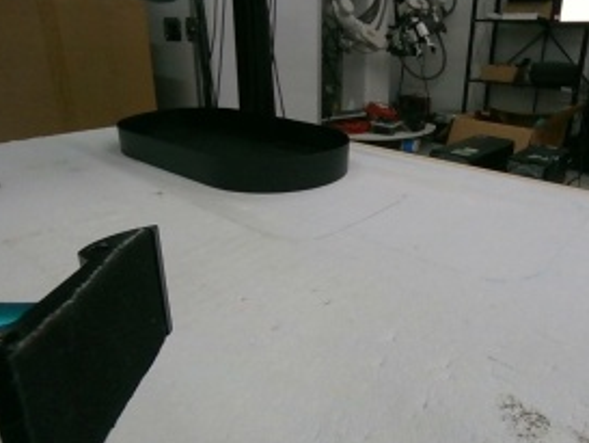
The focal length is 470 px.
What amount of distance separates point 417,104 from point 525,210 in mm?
3021

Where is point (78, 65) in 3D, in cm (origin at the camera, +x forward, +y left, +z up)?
(176.4, 77.2, 56.1)

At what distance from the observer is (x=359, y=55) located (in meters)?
2.882

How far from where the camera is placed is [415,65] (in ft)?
10.684

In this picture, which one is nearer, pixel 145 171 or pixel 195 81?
pixel 145 171

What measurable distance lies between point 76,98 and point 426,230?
5.849 ft

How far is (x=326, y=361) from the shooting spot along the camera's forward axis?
202 mm

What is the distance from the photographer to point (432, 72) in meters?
3.198

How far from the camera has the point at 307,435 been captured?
0.166 meters

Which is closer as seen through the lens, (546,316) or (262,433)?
(262,433)

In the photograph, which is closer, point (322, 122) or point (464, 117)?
point (464, 117)

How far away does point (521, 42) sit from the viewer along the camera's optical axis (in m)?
2.880

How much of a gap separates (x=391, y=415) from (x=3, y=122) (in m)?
1.974

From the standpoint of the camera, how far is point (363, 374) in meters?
0.193

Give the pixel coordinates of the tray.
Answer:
(234,150)

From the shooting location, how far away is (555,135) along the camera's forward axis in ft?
7.889

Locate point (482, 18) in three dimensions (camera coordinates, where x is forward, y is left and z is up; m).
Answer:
(2.800, -1.163, 1.256)

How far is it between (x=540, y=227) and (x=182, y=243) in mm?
251
